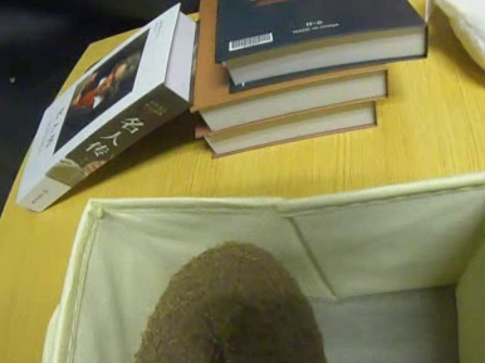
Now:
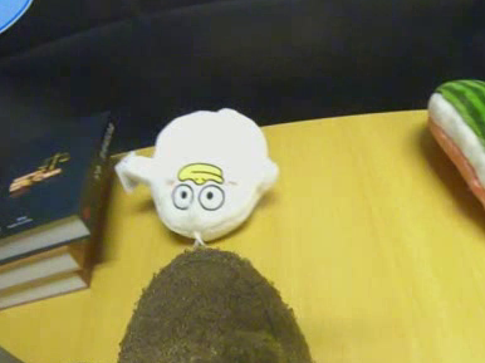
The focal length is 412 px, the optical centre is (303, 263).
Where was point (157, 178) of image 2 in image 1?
[481, 13]
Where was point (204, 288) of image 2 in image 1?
moved
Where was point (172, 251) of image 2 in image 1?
[484, 100]
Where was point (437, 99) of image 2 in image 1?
out of view
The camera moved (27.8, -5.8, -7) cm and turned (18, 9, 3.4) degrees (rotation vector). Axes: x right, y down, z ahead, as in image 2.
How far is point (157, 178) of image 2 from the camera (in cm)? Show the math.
In image 1: (481, 13)
Lens distortion: too large to triangulate
Depth ≈ 46.4 cm
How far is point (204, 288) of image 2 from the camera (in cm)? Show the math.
In image 1: it moved, so can't triangulate
Depth ≈ 15.4 cm
